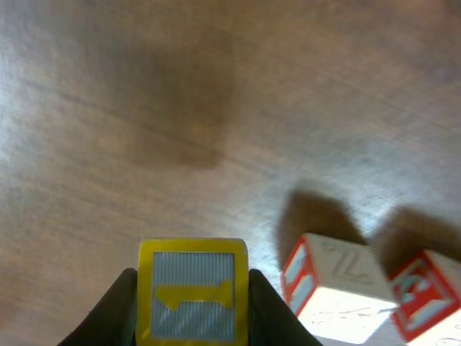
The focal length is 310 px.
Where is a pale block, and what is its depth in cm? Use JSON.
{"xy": [338, 294], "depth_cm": 11.0}
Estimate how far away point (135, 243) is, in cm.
15.1
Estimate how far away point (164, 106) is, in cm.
11.5
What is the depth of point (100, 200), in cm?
14.0
